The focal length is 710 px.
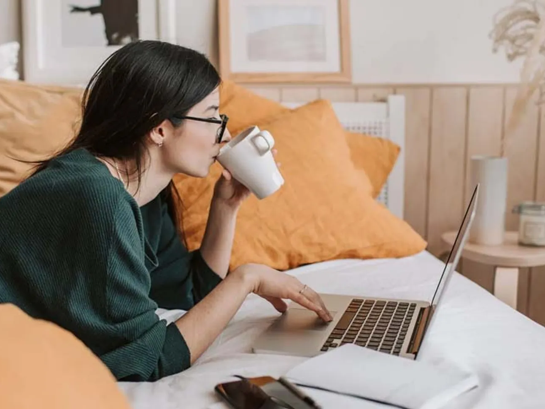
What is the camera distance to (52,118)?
1762 millimetres

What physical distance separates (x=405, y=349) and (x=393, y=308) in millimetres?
250

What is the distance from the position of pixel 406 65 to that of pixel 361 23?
0.65 ft

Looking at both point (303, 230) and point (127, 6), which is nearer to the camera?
point (303, 230)

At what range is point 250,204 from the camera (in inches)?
67.0

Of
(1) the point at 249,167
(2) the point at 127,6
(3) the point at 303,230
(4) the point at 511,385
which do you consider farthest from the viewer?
(2) the point at 127,6

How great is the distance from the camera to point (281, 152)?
1.77m

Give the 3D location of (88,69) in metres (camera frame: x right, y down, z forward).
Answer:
(-0.56, -0.41, 2.13)

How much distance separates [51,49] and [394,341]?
1.49 m

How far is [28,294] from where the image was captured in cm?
103

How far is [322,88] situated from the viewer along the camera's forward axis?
220 centimetres

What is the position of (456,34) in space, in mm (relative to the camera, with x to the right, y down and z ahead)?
(586, -541, 2288)

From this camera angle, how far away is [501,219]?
202 cm

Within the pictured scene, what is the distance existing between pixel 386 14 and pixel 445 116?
1.23 ft

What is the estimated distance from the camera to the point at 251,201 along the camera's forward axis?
1.71m

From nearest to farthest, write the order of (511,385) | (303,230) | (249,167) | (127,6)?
1. (511,385)
2. (249,167)
3. (303,230)
4. (127,6)

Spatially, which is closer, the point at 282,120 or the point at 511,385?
the point at 511,385

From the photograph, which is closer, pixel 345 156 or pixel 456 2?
pixel 345 156

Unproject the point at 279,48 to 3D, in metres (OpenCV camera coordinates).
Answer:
(0.02, -0.49, 2.21)

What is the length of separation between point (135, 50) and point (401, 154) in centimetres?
123

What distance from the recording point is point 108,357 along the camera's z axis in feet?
3.18

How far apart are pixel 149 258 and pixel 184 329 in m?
0.27

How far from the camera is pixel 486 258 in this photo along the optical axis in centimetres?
190
